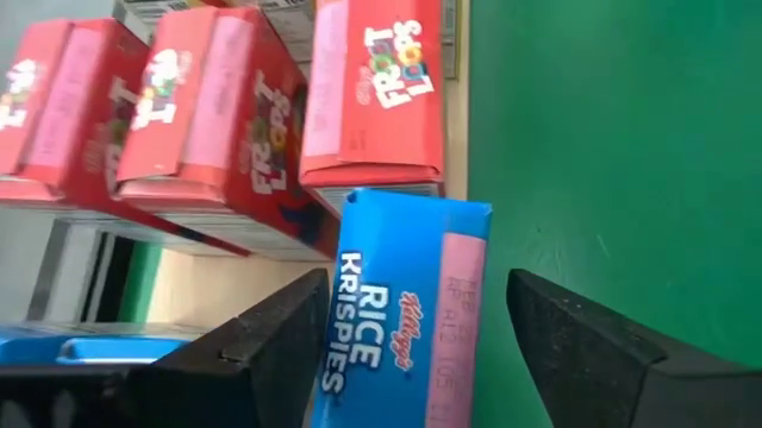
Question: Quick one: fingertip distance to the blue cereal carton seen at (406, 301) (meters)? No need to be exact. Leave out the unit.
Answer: 0.02

